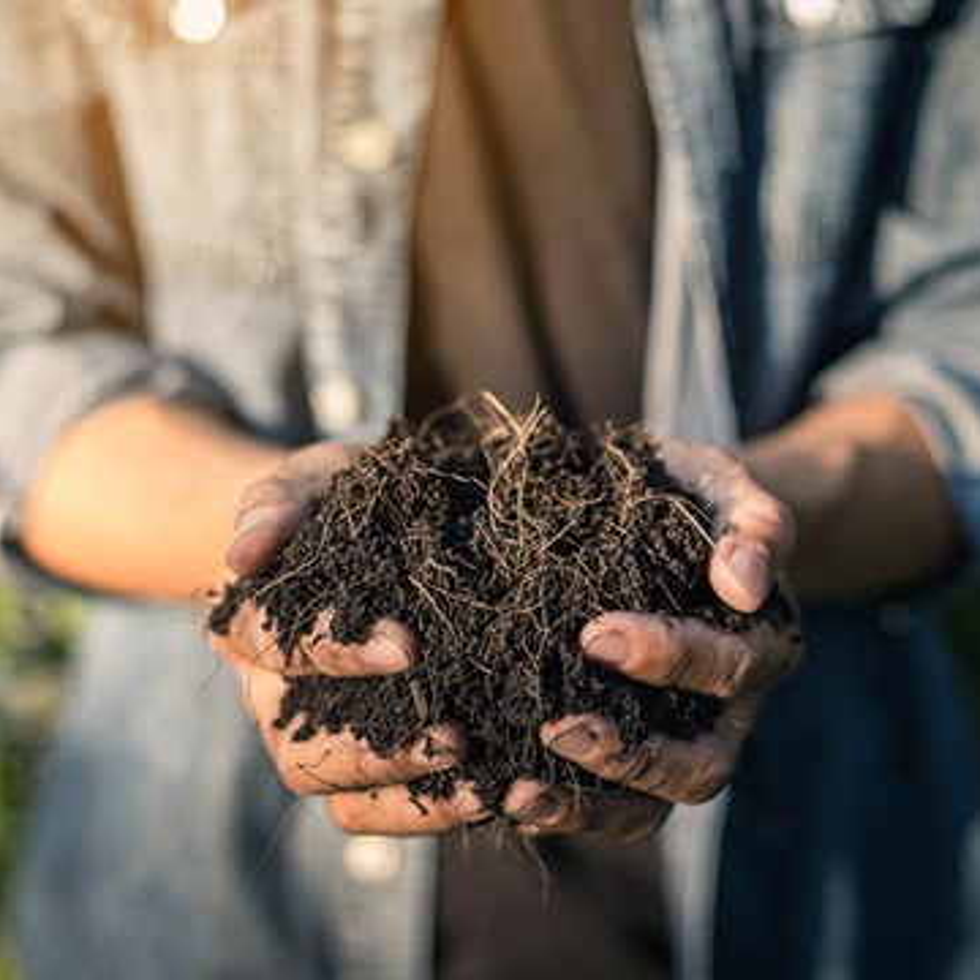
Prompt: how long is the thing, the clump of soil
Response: 185mm

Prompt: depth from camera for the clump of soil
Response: 651mm

